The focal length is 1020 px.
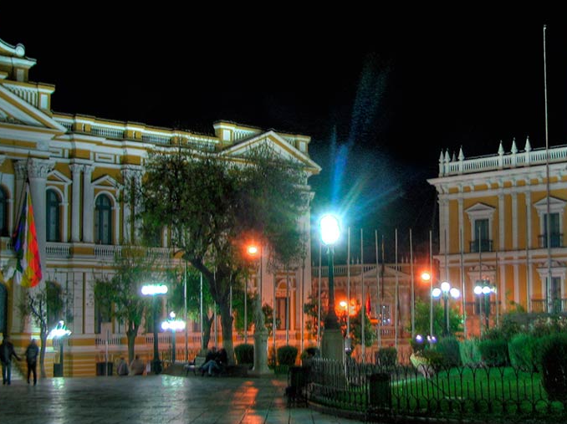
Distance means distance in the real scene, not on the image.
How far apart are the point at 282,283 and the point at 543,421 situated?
156 feet

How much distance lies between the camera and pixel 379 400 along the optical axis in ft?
50.7

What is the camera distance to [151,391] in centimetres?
2516

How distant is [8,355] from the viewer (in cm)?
3131

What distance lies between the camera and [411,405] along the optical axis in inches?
609

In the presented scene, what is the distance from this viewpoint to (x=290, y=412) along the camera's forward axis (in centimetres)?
1800

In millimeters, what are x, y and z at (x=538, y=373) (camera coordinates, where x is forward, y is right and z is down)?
(16572, 4213, 2663)

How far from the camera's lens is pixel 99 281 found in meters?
49.6

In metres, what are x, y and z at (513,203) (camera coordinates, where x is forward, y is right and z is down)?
(59.50, 13.60, -0.50)

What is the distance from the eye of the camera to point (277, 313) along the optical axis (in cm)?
5907

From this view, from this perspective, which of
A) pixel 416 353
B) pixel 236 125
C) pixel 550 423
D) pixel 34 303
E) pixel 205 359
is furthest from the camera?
pixel 236 125

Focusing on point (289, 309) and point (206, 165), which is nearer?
point (206, 165)

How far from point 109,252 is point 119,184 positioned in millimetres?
3599

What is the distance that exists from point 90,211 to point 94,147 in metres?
3.24

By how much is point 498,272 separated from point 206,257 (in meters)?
25.9

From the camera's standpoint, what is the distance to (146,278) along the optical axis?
4702cm

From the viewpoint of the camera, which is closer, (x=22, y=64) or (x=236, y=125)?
(x=22, y=64)

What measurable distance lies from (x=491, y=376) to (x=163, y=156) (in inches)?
801

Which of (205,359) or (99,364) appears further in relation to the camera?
(99,364)

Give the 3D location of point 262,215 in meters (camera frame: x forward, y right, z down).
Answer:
(36.87, -0.76, 0.12)

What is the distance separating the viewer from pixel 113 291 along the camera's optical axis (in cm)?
4735

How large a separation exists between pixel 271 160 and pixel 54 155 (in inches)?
609

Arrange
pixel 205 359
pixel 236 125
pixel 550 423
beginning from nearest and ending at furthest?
pixel 550 423 → pixel 205 359 → pixel 236 125
